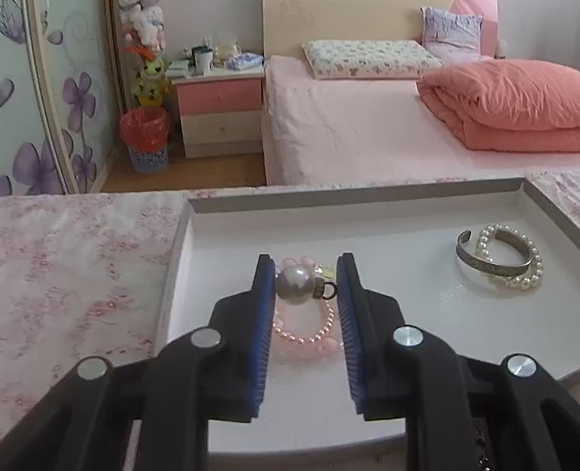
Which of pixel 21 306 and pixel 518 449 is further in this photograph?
pixel 21 306

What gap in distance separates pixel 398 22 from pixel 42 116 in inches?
74.69

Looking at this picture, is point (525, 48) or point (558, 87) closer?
point (558, 87)

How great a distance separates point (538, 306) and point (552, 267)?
0.174 feet

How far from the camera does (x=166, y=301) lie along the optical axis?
0.221 meters

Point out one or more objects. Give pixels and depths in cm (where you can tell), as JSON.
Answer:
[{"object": "floral cloth", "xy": [2, 295], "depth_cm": 24.9}, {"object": "large pearl pendant", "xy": [294, 285], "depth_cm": 12.0}, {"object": "pink bead bracelet", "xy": [304, 330]}]

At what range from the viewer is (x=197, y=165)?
189.1 centimetres

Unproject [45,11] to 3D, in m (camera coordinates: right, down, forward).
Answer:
(-0.980, -0.817, 1.045)

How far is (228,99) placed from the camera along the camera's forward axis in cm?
176.6

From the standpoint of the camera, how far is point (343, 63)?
1.571 metres

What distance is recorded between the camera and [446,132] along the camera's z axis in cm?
119.7

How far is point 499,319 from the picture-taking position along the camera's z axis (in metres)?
0.234

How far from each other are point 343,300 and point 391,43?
6.764 ft

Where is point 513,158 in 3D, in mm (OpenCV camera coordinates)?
(729, -228, 1056)

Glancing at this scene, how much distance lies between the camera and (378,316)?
0.292 ft

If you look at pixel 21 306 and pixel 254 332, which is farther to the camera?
pixel 21 306

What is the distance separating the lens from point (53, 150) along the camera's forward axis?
1.289 metres

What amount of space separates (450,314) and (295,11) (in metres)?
1.976
